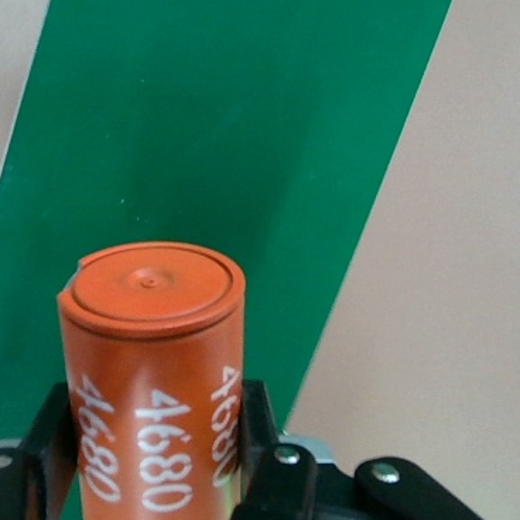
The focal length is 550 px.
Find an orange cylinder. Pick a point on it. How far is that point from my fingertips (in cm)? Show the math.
Where the fingertips would meet: at (159, 411), depth: about 16.4 cm
Orange cylinder: at (150, 310), depth: about 11.8 cm
Forward = object depth - fingertip depth = 11.8 - 16.4 = -4.6 cm
Right of the fingertips: about 0.1 cm
Down from the fingertips: about -3.9 cm
Total distance = sqrt(forward^2 + right^2 + down^2) = sqrt((-4.6)^2 + 0.1^2 + (-3.9)^2) = 6.0 cm
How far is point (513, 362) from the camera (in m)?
0.372
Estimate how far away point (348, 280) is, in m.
0.326
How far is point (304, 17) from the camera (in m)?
0.209
